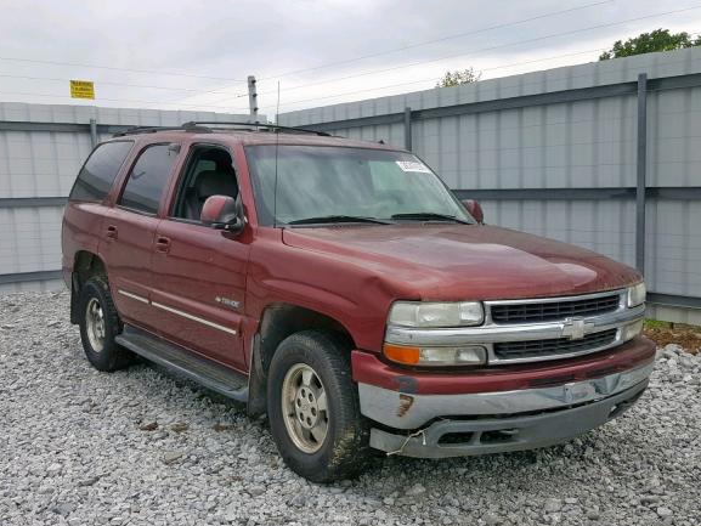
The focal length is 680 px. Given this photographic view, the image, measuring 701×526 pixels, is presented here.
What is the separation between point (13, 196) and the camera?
33.0ft

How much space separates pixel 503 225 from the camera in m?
8.94

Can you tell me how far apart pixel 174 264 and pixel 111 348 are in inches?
59.9

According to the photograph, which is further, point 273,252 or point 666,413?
point 666,413

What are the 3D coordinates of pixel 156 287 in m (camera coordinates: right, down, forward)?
(-1.40, 0.18, 4.92)

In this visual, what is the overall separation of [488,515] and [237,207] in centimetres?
223

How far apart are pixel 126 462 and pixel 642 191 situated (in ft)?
19.4

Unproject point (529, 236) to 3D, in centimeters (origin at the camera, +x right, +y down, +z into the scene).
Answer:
(115, -17, 440)

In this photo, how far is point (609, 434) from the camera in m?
4.44

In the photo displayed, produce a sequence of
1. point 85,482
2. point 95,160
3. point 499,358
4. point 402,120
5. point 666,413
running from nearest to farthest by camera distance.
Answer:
point 499,358 → point 85,482 → point 666,413 → point 95,160 → point 402,120

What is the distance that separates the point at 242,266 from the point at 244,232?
209 millimetres

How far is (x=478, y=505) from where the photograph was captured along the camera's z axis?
349 centimetres

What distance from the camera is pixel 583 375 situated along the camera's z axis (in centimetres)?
335

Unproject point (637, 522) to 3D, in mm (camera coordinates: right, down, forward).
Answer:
(1400, 1269, 3354)

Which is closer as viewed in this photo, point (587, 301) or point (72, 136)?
point (587, 301)

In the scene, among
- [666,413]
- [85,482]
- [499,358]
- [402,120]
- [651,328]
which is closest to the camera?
[499,358]

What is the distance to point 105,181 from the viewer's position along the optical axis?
233 inches

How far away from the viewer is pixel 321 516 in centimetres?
336

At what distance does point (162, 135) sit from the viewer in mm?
5405

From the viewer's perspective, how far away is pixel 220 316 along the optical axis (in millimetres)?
4244

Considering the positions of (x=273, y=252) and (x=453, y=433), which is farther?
(x=273, y=252)

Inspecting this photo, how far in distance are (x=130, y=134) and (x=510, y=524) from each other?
4.53 metres

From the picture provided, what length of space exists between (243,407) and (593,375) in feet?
8.34
